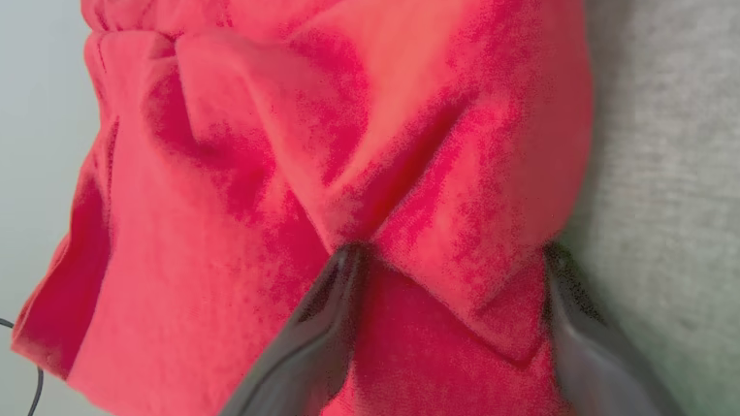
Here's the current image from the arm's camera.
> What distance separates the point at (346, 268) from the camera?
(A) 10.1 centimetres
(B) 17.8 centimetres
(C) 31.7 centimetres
(A) 10.1 centimetres
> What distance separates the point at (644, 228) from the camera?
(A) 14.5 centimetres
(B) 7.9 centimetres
(B) 7.9 centimetres
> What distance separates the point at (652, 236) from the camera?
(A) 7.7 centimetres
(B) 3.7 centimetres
(A) 7.7 centimetres
